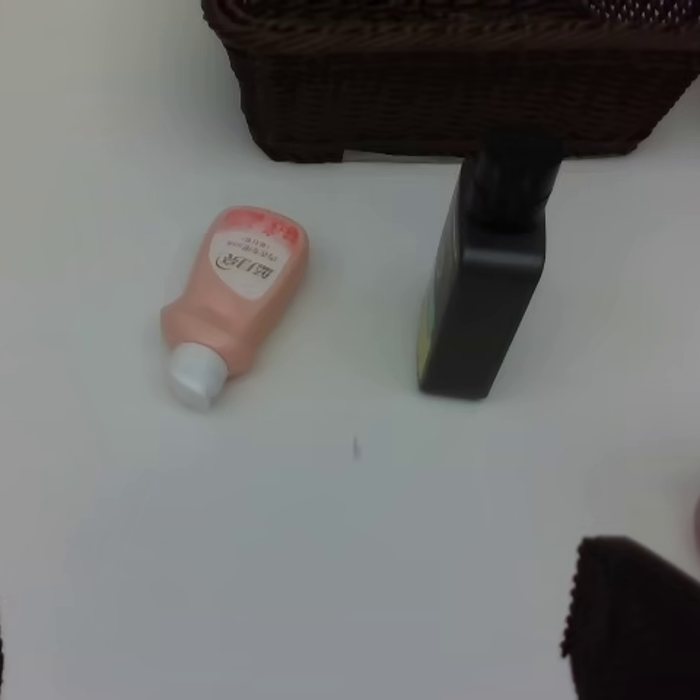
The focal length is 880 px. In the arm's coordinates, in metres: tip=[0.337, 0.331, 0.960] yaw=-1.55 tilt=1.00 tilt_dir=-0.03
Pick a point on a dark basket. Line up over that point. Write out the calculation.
Dark basket: at (376, 76)
Spot straight below the gripper: below the picture
Offset right in the picture ≈ 0.075 m
Offset up in the picture ≈ 0.341 m
Picture right, in the arm's axes = (cos(yaw), sin(yaw)) = (cos(-1.55), sin(-1.55)) = (0.021, -1.000)
Picture up, in the arm's axes = (-sin(yaw), cos(yaw)) = (1.000, 0.021)
Move = offset right × picture right + offset up × picture up = 0.075 × (0.021, -1.000) + 0.341 × (1.000, 0.021) = (0.343, -0.068) m
New position = tip + move = (0.337, 0.331) + (0.343, -0.068) = (0.680, 0.263) m
Length of the move = √(0.343² + (-0.068)²) = 0.350 m
Lined up already (within 0.02 m)? 0.350 ≥ 0.02, so no
